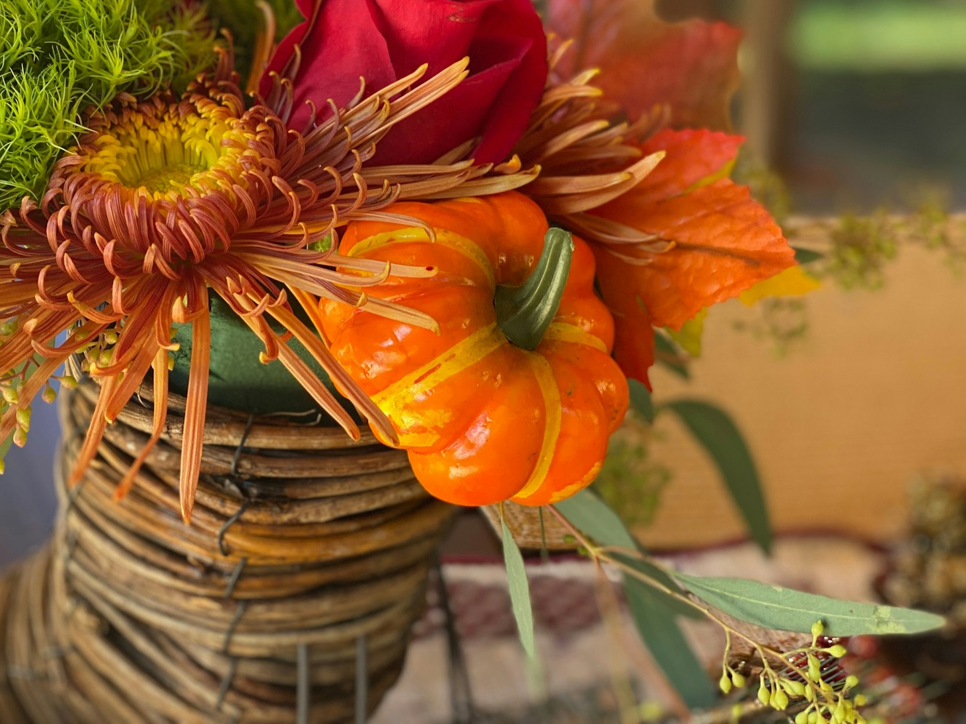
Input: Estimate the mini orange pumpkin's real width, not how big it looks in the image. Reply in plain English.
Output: Around 6.9 cm across.
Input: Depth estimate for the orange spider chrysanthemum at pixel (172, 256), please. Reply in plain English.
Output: The depth is 39.0 cm.
